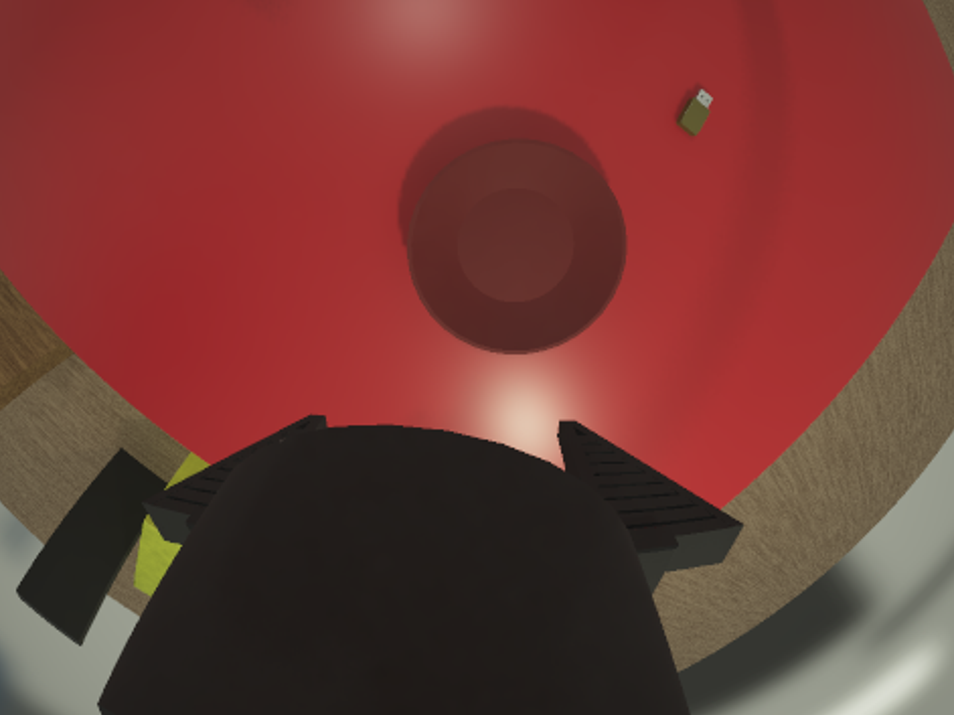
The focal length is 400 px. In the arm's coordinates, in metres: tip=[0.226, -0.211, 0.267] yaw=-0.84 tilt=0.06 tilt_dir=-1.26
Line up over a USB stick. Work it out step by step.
USB stick: pixel (695, 112)
Where the gripper would land: (447, 277)
Offset right in the picture ~ 0.177 m
Offset up in the picture ~ 0.139 m
Picture right, in the arm's axes = (cos(yaw), sin(yaw)) = (cos(-0.84), sin(-0.84)) = (0.667, -0.745)
Picture up, in the arm's axes = (-sin(yaw), cos(yaw)) = (0.745, 0.667)
Move = offset right * picture right + offset up * picture up = 0.177 * (0.667, -0.745) + 0.139 * (0.745, 0.667) = (0.222, -0.039) m
New position = tip + move = (0.226, -0.211) + (0.222, -0.039) = (0.448, -0.250) m
Distance to move = sqrt(0.222**2 + (-0.039)**2) = 0.225 m
Already lined up (within 0.02 m)? 0.225 >= 0.02, so no
